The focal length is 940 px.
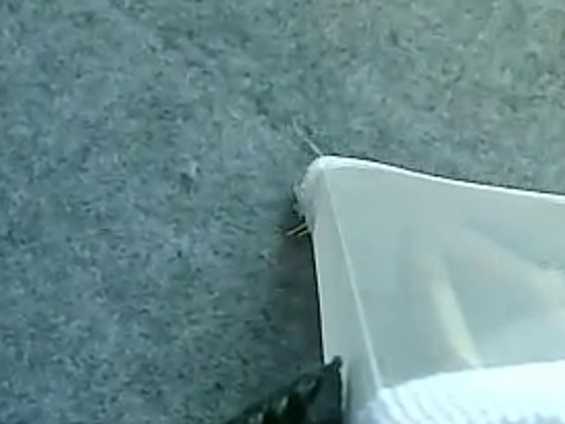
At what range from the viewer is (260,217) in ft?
1.011

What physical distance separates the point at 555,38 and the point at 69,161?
0.558ft

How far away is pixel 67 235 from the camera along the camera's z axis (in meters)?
0.308

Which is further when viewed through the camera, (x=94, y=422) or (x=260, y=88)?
(x=260, y=88)

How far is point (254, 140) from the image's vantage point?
0.315 m

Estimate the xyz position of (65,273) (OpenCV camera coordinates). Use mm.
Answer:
(-68, 20, 304)

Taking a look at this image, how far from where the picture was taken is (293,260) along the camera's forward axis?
0.997ft

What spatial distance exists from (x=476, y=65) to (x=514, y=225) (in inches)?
2.55

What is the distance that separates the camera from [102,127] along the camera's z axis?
318 mm

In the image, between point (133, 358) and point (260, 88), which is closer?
point (133, 358)

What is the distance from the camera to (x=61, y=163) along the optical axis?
314 millimetres

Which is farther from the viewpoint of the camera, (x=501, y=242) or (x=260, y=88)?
(x=260, y=88)

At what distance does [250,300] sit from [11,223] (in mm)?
80

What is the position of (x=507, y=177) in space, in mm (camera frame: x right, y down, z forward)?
(76, -12, 310)

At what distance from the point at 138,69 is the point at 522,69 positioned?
0.429 ft

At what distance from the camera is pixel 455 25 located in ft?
1.069

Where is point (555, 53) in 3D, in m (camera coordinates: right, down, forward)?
(0.095, -0.055, 0.322)

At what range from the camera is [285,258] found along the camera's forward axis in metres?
0.304

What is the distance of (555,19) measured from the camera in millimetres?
326

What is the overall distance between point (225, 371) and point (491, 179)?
0.108 metres

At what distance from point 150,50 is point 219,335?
10.0cm
